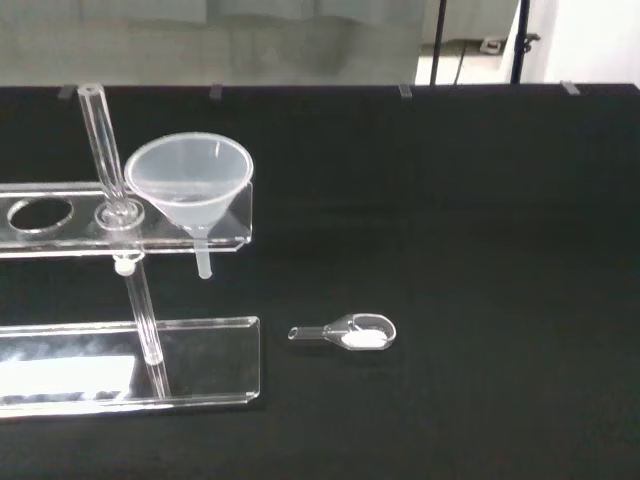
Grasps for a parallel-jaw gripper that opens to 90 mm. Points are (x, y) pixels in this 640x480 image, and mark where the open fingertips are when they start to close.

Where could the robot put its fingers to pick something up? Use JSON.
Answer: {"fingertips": [[311, 355], [319, 318]]}

